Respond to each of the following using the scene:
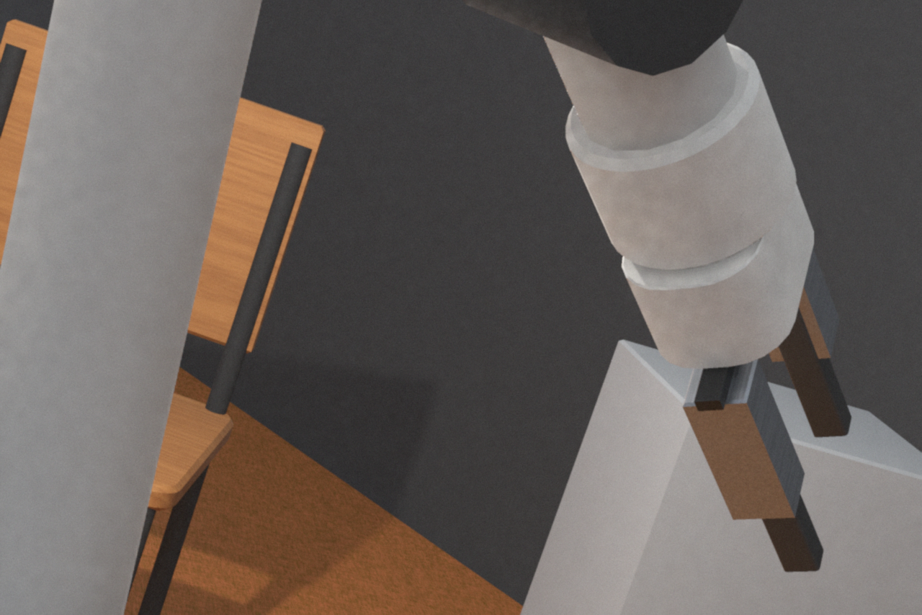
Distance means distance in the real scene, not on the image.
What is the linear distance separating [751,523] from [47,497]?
6.489ft

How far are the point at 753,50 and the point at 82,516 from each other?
323.1 cm

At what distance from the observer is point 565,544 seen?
277.8 centimetres

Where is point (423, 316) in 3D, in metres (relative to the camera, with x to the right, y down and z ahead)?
(-0.073, 0.018, 4.294)

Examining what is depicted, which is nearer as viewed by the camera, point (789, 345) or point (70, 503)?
point (70, 503)

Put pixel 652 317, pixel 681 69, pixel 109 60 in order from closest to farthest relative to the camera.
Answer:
1. pixel 109 60
2. pixel 681 69
3. pixel 652 317

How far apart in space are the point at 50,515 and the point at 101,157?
0.107 metres

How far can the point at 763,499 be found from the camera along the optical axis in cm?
81.7

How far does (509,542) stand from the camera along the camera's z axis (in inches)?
159.45

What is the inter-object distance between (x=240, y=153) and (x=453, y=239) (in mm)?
1531

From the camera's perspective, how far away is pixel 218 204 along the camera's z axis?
2.764 meters

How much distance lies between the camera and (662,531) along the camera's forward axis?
2.526 meters

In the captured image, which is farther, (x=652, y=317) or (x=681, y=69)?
(x=652, y=317)

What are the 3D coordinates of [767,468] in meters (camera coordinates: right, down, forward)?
(0.113, 0.059, 0.804)

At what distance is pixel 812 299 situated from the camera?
0.860m

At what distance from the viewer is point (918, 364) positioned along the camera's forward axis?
3.447 metres

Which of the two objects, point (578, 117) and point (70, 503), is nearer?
point (70, 503)

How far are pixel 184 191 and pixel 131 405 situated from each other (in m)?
0.065

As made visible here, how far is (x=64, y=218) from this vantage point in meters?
0.613

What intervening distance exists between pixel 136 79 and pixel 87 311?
0.068 metres

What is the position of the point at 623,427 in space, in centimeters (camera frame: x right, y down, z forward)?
(20.0, 14.8, 269.9)

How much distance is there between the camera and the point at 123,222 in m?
0.612

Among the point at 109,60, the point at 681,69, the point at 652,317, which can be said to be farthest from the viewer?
the point at 652,317
